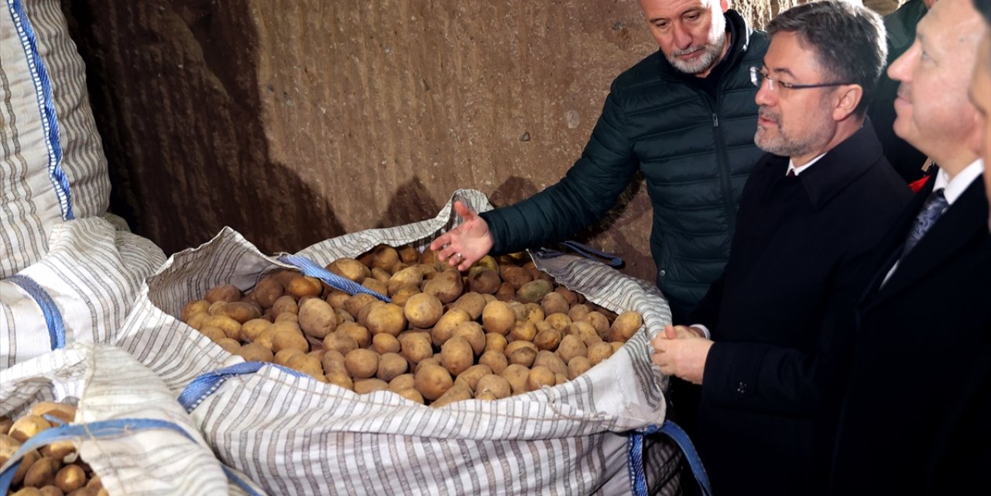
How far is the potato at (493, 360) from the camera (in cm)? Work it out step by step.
Edges: (483, 352), (506, 368)
Actual span ≈ 6.2 cm
Span in the image = √((506 − 483)² + (368 − 352)²) = 28 px
Focal length ≈ 930 px
Distance = focal length × actual span / span in the image = 930 × 6.2 / 28 = 205.9 cm
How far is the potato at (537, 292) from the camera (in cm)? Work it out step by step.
Edges: (517, 299), (553, 284)
Actual span ≈ 10.2 cm
Span in the image = √((553 − 517)² + (299 − 284)²) = 39 px
Distance = focal length × actual span / span in the image = 930 × 10.2 / 39 = 243.2 cm
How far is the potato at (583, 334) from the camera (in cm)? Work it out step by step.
Edges: (570, 323), (600, 341)
Actual span ≈ 8.5 cm
Span in the image = √((600 − 570)² + (341 − 323)²) = 35 px
Distance = focal length × actual span / span in the image = 930 × 8.5 / 35 = 225.9 cm
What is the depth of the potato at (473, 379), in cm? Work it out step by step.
Edges: (455, 384), (492, 371)
Actual span ≈ 8.7 cm
Span in the image = √((492 − 455)² + (384 − 371)²) = 39 px
Distance = focal length × actual span / span in the image = 930 × 8.7 / 39 = 207.5 cm
